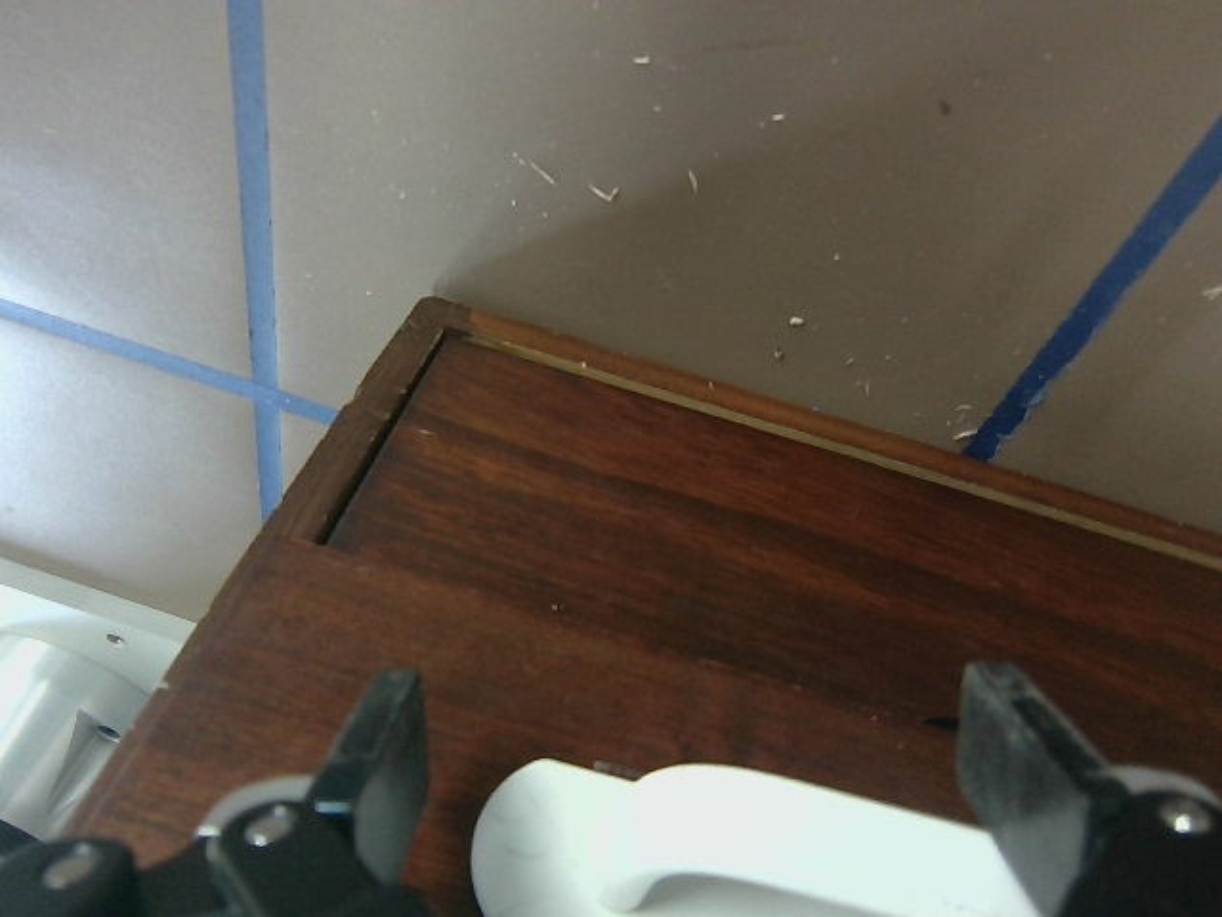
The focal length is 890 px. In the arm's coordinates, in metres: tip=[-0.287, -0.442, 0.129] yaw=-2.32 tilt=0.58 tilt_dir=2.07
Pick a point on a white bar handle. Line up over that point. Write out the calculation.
White bar handle: pixel (764, 841)
Going straight down, the gripper lands at: (768, 275)
Error right in the image ~ 0.018 m
Error up in the image ~ -0.041 m
Image right, in the arm's axes = (cos(yaw), sin(yaw)) = (cos(-2.32), sin(-2.32)) = (-0.681, -0.732)
Image up, in the arm's axes = (-sin(yaw), cos(yaw)) = (0.732, -0.681)
Move = error right * image right + error up * image up = 0.018 * (-0.681, -0.732) + (-0.041) * (0.732, -0.681) = (-0.042, 0.015) m
New position = tip + move = (-0.287, -0.442) + (-0.042, 0.015) = (-0.329, -0.427) m
Length of the move = sqrt((-0.042)**2 + 0.015**2) = 0.045 m
Lined up before moving (within 0.02 m)? 0.045 >= 0.02, so no
